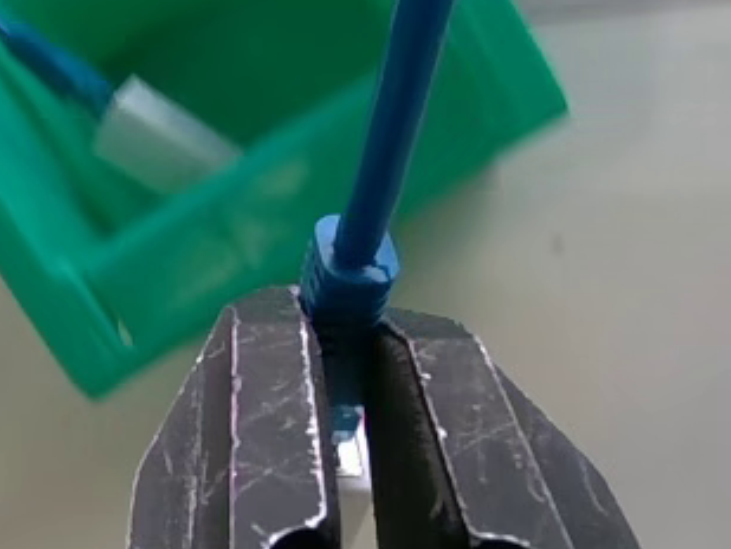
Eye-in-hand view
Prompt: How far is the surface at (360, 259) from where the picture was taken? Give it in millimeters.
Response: About 87 mm.

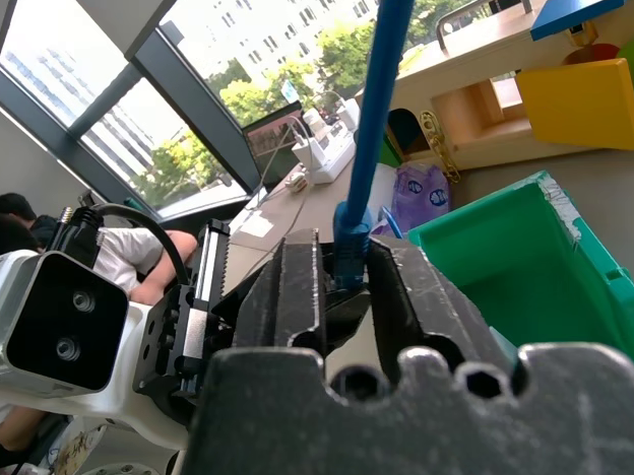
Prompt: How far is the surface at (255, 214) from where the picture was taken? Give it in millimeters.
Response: About 853 mm.

